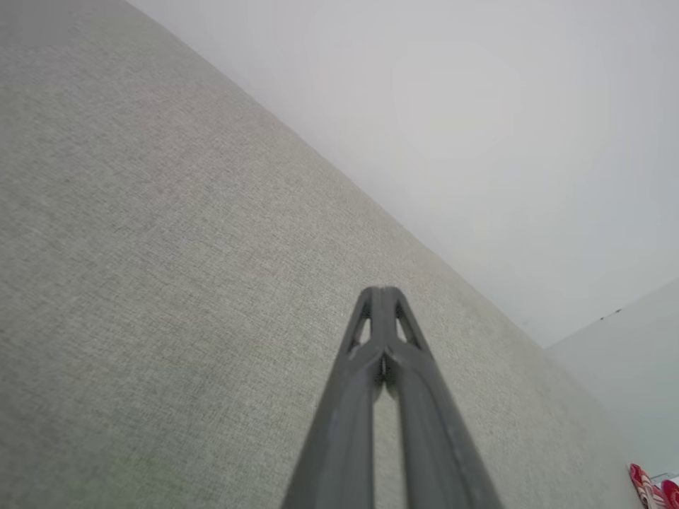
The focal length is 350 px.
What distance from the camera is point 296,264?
0.264 m

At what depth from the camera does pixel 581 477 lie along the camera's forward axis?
33.2cm

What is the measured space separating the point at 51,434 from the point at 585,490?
1.414ft

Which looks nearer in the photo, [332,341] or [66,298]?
[66,298]

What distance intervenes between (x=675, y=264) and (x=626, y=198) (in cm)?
21.7

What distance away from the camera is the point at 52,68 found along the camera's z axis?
9.81 inches

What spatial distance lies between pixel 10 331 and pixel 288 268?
14.3 centimetres

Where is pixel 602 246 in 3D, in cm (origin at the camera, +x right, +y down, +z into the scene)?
(51.2, -1.5, 62.3)

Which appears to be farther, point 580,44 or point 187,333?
point 580,44

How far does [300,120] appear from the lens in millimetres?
572

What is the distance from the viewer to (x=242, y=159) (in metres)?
0.310

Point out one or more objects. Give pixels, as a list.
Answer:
- jersey [653, 491]

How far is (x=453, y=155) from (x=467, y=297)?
0.265m

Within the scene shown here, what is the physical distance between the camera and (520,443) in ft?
0.974

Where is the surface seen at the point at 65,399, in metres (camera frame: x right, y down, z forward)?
(-0.106, 0.057, 0.147)

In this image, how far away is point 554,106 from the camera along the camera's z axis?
1.632ft

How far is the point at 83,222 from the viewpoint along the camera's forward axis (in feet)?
0.632

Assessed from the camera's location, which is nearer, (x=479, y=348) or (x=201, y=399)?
(x=201, y=399)
